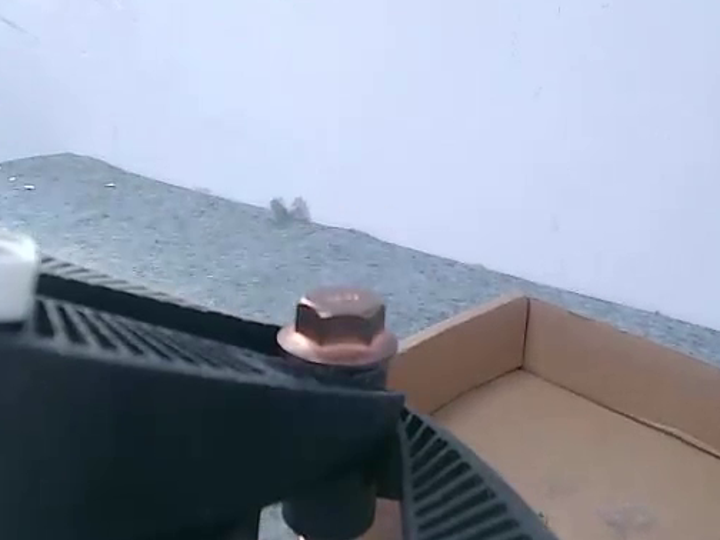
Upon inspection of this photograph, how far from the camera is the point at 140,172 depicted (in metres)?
0.625

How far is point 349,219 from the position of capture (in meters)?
0.512

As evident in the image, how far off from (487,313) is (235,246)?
229mm

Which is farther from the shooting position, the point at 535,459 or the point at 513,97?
the point at 513,97

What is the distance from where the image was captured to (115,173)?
2.025 feet

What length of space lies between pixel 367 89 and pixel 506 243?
0.153 m

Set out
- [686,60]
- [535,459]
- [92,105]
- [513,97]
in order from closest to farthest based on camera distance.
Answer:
[535,459]
[686,60]
[513,97]
[92,105]

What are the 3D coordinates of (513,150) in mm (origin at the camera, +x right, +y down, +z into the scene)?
(103, -80, 432)

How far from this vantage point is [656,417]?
10.95 inches

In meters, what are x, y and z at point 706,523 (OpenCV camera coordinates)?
(0.125, 0.092, 0.230)

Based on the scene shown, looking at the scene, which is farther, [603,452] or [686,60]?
[686,60]

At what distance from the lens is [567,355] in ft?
0.990

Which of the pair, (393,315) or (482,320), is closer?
(482,320)

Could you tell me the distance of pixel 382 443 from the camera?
0.368ft

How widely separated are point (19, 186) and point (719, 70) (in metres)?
0.533

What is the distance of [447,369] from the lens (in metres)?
0.280

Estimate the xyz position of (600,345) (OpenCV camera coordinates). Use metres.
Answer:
(0.109, 0.034, 0.290)

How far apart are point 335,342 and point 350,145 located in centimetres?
39.9

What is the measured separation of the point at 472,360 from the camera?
291 millimetres

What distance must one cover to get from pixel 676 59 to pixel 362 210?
0.237 meters

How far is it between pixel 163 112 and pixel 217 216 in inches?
5.34

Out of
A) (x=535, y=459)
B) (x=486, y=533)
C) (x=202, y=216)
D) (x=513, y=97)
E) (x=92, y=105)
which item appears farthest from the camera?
(x=92, y=105)

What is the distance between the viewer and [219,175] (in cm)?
57.3
